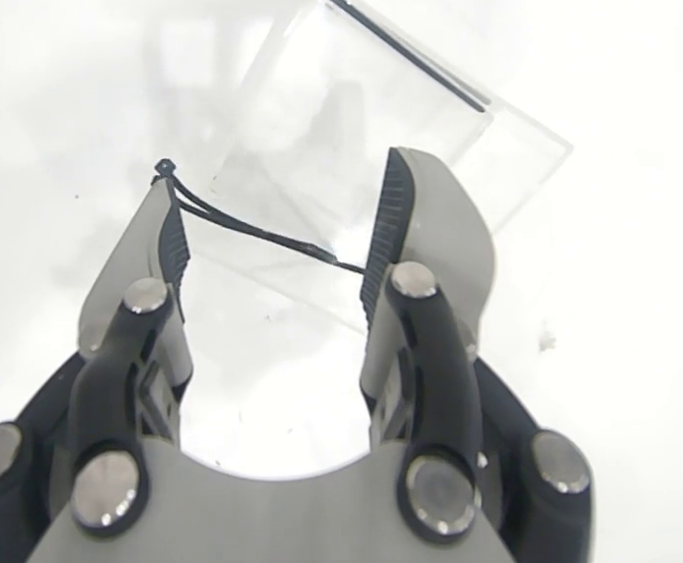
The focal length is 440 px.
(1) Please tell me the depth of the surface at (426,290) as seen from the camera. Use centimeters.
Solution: 8.9 cm
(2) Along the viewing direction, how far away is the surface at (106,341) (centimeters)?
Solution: 7.9 cm
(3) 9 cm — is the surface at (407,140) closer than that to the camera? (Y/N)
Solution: N
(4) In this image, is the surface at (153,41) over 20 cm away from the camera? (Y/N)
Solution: N
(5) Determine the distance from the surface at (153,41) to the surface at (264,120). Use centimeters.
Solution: 5.0 cm
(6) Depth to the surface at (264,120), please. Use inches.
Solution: 6.2 in
